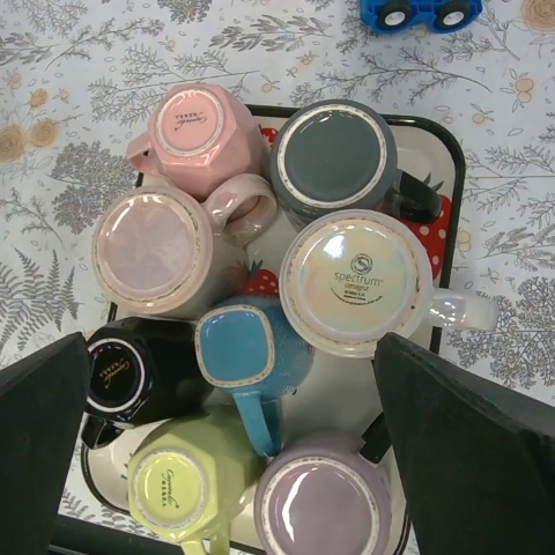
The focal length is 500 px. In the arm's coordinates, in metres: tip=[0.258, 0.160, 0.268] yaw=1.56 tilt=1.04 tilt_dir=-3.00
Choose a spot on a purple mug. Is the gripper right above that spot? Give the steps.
Purple mug: pixel (322, 509)
Going straight down, the gripper lands at: (312, 352)
Error right in the picture ≈ 0.008 m
Error up in the picture ≈ -0.095 m
Picture right, in the arm's axes = (cos(yaw), sin(yaw)) = (cos(1.56), sin(1.56)) = (0.011, 1.000)
Picture up, in the arm's axes = (-sin(yaw), cos(yaw)) = (-1.000, 0.011)
Move = error right × picture right + error up × picture up = 0.008 × (0.011, 1.000) + (-0.095) × (-1.000, 0.011) = (0.095, 0.007) m
Target = tip + move = (0.258, 0.160) + (0.095, 0.007) = (0.353, 0.167) m
Length of the move = √(0.095² + 0.007²) = 0.095 m
Lined up (within 0.02 m)? 0.095 ≥ 0.02, so no
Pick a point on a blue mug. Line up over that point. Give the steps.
Blue mug: pixel (254, 353)
Going straight down, the gripper lands at: (312, 352)
Error right in the picture ≈ -0.028 m
Error up in the picture ≈ 0.000 m
Picture right, in the arm's axes = (cos(yaw), sin(yaw)) = (cos(1.56), sin(1.56)) = (0.011, 1.000)
Picture up, in the arm's axes = (-sin(yaw), cos(yaw)) = (-1.000, 0.011)
Move = error right × picture right + error up × picture up = -0.028 × (0.011, 1.000) + 0.000 × (-1.000, 0.011) = (0.000, -0.028) m
Target = tip + move = (0.258, 0.160) + (0.000, -0.028) = (0.258, 0.132) m
Length of the move = √(0.000² + (-0.028)²) = 0.028 m
Lined up already (within 0.02 m)? 0.028 ≥ 0.02, so no
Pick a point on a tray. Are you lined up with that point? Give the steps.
Tray: pixel (332, 404)
Going straight down, the gripper lands at: (312, 352)
Error right in the picture ≈ 0.010 m
Error up in the picture ≈ -0.040 m
Picture right, in the arm's axes = (cos(yaw), sin(yaw)) = (cos(1.56), sin(1.56)) = (0.011, 1.000)
Picture up, in the arm's axes = (-sin(yaw), cos(yaw)) = (-1.000, 0.011)
Move = error right × picture right + error up × picture up = 0.010 × (0.011, 1.000) + (-0.040) × (-1.000, 0.011) = (0.040, 0.010) m
Target = tip + move = (0.258, 0.160) + (0.040, 0.010) = (0.298, 0.170) m
Length of the move = √(0.040² + 0.010²) = 0.041 m
Lined up (within 0.02 m)? 0.041 ≥ 0.02, so no
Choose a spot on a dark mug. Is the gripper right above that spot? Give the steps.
Dark mug: pixel (148, 386)
Going straight down, the gripper lands at: (312, 352)
Error right in the picture ≈ -0.095 m
Error up in the picture ≈ -0.021 m
Picture right, in the arm's axes = (cos(yaw), sin(yaw)) = (cos(1.56), sin(1.56)) = (0.011, 1.000)
Picture up, in the arm's axes = (-sin(yaw), cos(yaw)) = (-1.000, 0.011)
Move = error right × picture right + error up × picture up = -0.095 × (0.011, 1.000) + (-0.021) × (-1.000, 0.011) = (0.020, -0.095) m
Target = tip + move = (0.258, 0.160) + (0.020, -0.095) = (0.278, 0.065) m
Length of the move = √(0.020² + (-0.095)²) = 0.097 m
Lined up (within 0.02 m)? 0.097 ≥ 0.02, so no
